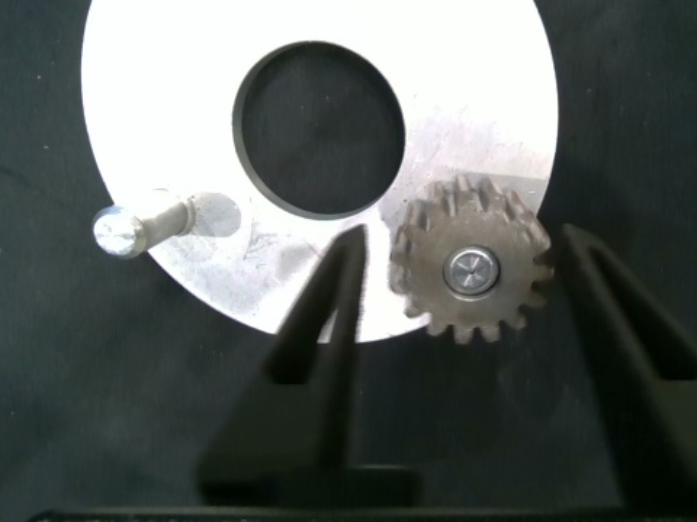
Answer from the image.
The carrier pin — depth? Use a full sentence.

The distance between the lens and the carrier pin is 13.8 cm.

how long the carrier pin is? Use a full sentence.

The true length of the carrier pin, not its pixel size, is 2.9 cm.

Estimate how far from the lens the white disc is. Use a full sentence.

The depth of the white disc is 13.3 cm.

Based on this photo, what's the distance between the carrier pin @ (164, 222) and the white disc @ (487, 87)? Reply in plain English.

Straight-line distance, the carrier pin to the white disc: 10.1 cm.

